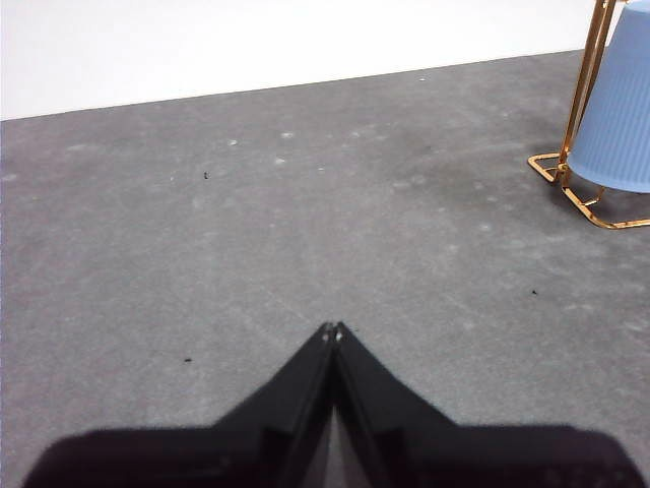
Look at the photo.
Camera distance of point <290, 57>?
0.675m

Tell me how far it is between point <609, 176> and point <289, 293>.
0.232m

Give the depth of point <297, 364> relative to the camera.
0.103m

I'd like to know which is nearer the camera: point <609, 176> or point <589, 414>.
point <589, 414>

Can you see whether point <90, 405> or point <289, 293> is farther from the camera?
point <289, 293>

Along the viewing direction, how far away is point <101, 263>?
0.353m

